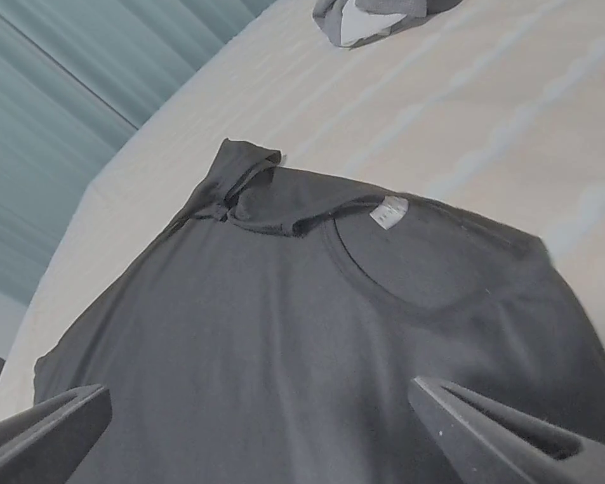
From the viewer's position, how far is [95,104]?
50.55 inches

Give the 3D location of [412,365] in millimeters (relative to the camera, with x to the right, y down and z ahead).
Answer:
(53, 58, 150)

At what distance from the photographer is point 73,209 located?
157.5cm

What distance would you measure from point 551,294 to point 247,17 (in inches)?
61.77

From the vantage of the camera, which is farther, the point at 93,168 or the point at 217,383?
the point at 93,168

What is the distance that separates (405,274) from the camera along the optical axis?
7.02 inches

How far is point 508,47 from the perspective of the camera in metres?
0.227

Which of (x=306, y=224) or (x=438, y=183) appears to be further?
(x=306, y=224)

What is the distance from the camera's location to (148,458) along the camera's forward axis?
0.208m

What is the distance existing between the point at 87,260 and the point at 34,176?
4.272 feet

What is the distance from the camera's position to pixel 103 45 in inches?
44.92

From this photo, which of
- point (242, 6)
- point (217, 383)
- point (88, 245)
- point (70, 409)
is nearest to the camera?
point (70, 409)

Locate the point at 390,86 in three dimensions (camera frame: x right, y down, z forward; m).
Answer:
(0.087, -0.146, 0.294)

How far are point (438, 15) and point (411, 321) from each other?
34.2 cm

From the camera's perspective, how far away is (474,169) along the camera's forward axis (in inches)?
7.70

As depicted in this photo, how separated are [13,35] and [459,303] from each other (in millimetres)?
1825

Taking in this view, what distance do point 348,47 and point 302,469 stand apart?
451 mm

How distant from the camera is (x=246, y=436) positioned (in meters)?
0.179

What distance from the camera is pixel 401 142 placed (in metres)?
0.247

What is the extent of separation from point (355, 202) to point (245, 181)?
137mm

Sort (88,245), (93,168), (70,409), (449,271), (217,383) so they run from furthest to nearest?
(93,168), (88,245), (217,383), (449,271), (70,409)

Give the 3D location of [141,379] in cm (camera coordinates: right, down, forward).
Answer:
(-14.4, 12.9, 26.8)

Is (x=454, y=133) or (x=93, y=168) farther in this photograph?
(x=93, y=168)
